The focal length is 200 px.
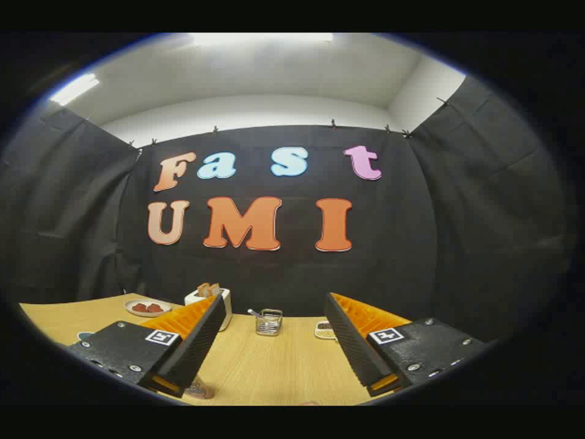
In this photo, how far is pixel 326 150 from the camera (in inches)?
38.01

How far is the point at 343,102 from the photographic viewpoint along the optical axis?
163.6 cm

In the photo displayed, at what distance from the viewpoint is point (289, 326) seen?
2.194 feet

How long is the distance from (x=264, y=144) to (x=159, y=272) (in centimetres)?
97.0

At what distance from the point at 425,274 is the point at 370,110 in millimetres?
1791

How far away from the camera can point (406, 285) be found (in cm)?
80.9

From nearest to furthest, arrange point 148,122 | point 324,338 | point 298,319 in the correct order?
point 324,338, point 298,319, point 148,122

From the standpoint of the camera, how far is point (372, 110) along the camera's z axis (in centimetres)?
164.1

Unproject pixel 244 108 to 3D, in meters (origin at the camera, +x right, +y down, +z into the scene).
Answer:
(-0.394, -1.133, 1.476)

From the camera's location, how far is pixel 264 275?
84.4 centimetres

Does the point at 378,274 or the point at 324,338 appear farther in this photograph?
the point at 378,274

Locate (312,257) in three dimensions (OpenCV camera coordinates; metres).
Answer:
(0.089, 0.189, 0.854)

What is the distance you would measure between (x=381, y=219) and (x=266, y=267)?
0.589 meters

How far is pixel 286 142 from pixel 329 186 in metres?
0.361

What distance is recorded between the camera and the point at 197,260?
87.0cm

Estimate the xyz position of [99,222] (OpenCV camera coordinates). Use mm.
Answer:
(-1097, 1, 741)

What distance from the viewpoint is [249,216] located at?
0.899 meters

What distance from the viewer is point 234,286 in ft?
2.750

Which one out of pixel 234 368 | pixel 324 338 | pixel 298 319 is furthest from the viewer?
pixel 298 319

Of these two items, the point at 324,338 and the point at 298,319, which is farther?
the point at 298,319

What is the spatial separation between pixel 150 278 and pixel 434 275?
153.1 centimetres

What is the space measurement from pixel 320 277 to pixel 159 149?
1.311 meters
